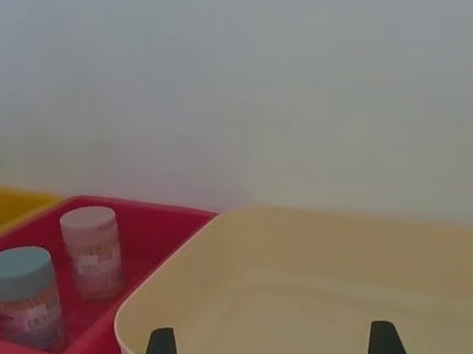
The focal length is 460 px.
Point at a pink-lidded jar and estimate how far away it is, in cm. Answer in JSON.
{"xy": [89, 227], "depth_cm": 40.7}
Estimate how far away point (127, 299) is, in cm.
30.8
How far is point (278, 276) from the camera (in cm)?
47.9
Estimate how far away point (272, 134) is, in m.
0.43
